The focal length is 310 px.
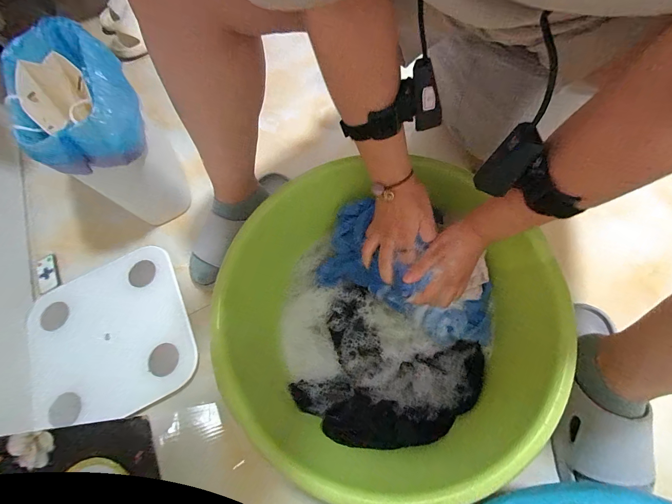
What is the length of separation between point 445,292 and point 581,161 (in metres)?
0.223

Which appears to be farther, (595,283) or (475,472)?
(595,283)

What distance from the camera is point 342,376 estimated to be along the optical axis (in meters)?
0.496

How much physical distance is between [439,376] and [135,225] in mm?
828

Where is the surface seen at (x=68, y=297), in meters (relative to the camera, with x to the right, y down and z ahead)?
(-0.520, 0.089, 0.602)

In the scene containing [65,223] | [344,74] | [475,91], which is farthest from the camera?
[65,223]

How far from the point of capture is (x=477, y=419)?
41.2 centimetres

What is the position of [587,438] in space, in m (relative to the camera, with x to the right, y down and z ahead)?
(0.341, 0.253, 0.420)

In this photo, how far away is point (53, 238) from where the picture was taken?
2.183ft

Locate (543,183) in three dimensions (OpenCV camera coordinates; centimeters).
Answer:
(19.9, -6.5, 29.7)

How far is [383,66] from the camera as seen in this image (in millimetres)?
307

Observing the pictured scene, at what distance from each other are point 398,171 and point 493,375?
0.320 meters

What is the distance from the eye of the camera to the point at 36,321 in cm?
58.3

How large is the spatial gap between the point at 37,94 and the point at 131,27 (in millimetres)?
566

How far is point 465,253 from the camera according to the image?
40.7cm

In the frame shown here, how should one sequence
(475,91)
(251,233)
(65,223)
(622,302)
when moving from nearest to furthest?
(251,233) < (475,91) < (622,302) < (65,223)

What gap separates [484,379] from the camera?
462 millimetres

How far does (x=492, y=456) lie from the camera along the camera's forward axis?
345mm

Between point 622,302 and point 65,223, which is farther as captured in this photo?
point 65,223

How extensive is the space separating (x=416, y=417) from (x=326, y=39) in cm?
48.5

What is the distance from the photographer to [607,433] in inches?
16.09

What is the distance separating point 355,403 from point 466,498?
182 millimetres

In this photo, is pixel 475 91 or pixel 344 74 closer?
pixel 344 74
